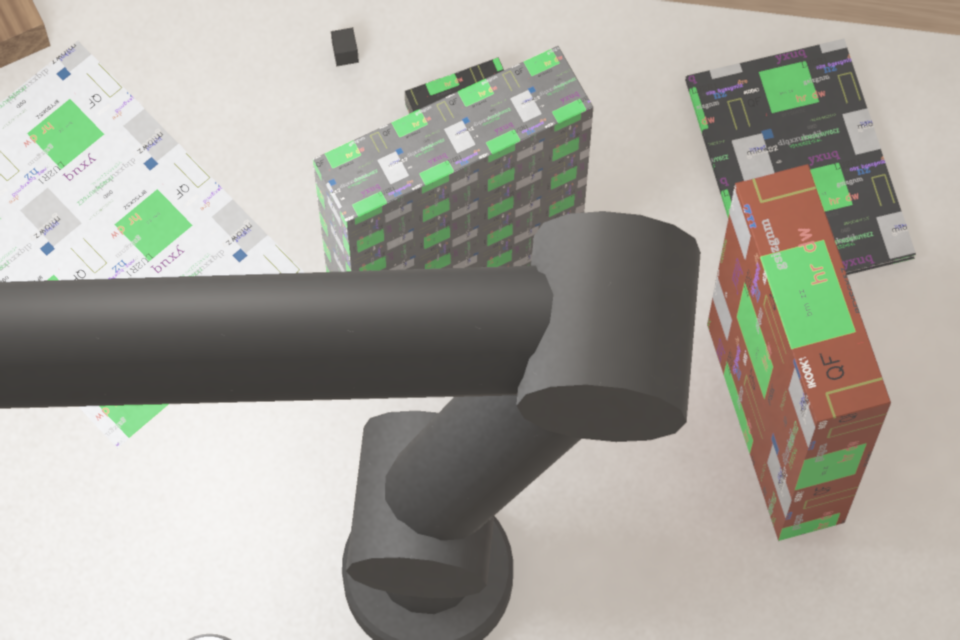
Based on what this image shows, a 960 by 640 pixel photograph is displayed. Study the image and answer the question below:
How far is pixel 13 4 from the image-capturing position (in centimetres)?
254.7

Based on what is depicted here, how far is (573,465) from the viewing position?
2.453 metres

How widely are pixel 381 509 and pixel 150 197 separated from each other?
0.459 meters

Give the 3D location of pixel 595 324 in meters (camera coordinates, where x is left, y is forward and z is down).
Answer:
(-0.068, 1.809, 0.003)

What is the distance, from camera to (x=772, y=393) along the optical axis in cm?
229.2

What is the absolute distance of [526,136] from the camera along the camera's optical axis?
222.7 cm

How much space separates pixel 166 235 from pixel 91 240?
61mm

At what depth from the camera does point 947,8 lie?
340.0 cm

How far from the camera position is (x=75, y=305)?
1855mm

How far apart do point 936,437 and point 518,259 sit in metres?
0.364

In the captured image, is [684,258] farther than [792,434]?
No

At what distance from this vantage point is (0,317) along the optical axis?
6.088 ft

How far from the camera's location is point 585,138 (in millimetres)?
2284

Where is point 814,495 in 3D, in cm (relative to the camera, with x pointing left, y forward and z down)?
(-25.4, 233.5, 13.3)

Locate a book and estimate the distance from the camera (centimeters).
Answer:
[802, 129], 254.7 centimeters

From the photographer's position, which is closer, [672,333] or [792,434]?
[672,333]

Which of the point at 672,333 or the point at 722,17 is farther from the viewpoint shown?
the point at 722,17

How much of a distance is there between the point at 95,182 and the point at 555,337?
0.817 metres
